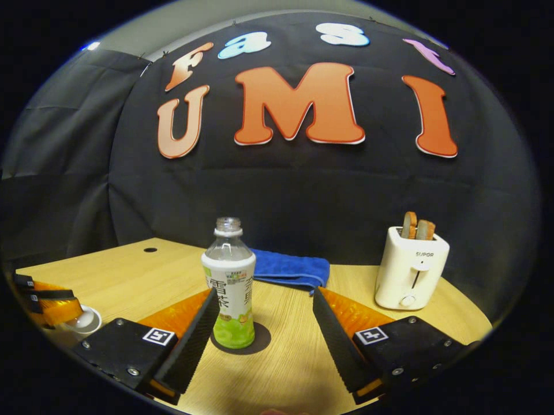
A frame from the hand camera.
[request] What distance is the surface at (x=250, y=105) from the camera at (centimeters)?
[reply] Depth: 48.6 cm.
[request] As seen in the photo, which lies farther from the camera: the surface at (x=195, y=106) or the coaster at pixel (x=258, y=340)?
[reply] The surface at (x=195, y=106).
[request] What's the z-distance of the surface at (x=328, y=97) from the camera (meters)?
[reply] Looks like 0.415 m.
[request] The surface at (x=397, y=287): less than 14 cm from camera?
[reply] no
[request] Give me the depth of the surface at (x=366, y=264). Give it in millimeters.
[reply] The surface at (x=366, y=264) sits about 494 mm away.
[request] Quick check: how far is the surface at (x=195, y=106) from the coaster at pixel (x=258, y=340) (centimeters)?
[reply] The distance is about 80.1 cm.
